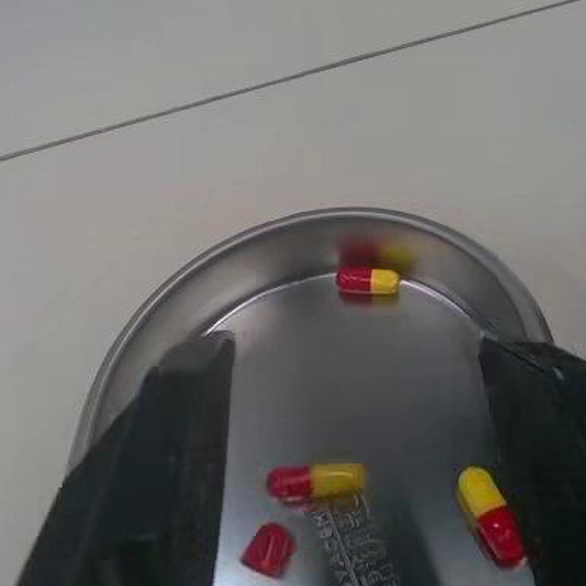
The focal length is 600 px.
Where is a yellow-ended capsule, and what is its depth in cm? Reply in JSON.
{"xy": [477, 494], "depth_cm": 13.2}
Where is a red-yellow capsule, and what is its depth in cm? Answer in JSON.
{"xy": [356, 279], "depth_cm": 17.1}
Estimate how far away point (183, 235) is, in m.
0.20
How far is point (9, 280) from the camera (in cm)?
20.5
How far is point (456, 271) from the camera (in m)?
0.16
